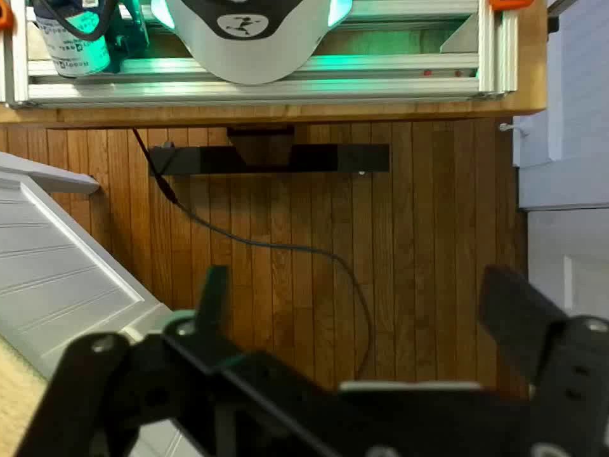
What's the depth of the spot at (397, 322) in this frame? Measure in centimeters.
about 130.5 centimeters
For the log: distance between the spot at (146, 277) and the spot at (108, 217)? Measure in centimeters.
about 20.0 centimeters
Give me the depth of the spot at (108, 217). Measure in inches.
about 49.6 inches
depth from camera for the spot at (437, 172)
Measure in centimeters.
about 130.4 centimeters
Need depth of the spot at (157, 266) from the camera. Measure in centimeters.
about 127.0 centimeters
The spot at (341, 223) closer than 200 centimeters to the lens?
yes
